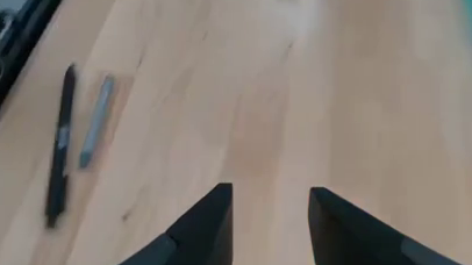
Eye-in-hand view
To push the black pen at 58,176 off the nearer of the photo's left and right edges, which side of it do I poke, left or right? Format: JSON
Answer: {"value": "right"}
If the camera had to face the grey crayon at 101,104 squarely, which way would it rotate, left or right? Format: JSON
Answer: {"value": "left"}
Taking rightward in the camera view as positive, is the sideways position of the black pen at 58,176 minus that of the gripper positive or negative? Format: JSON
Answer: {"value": "negative"}
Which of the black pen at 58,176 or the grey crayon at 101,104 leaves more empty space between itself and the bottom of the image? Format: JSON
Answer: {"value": "the grey crayon"}
